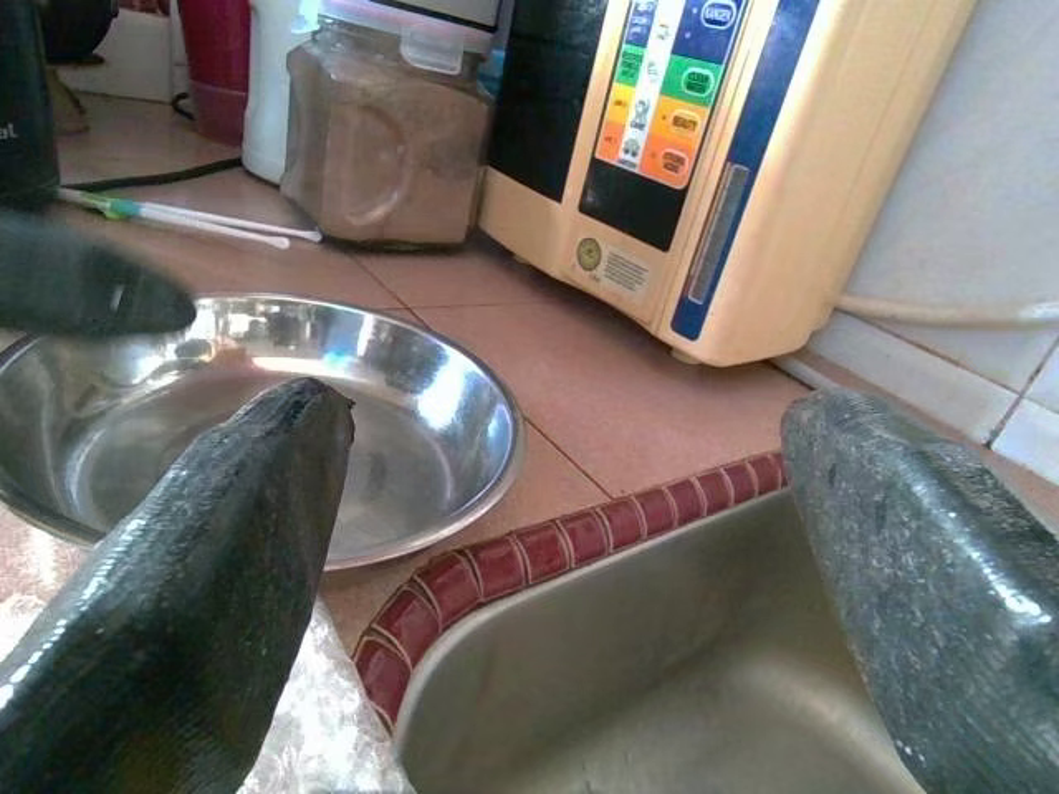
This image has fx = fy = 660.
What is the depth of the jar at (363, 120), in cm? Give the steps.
Physical span ≈ 12.6 cm
Opposite edges: (291, 113), (485, 133)
Span in the image = √((485 − 291)² + (133 − 113)²) = 195 px
Depth = focal length × physical span / span in the image = 660 × 12.6 / 195 = 42.6 cm
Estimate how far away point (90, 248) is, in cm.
16.8
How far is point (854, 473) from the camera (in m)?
0.08
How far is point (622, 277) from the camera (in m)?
0.36
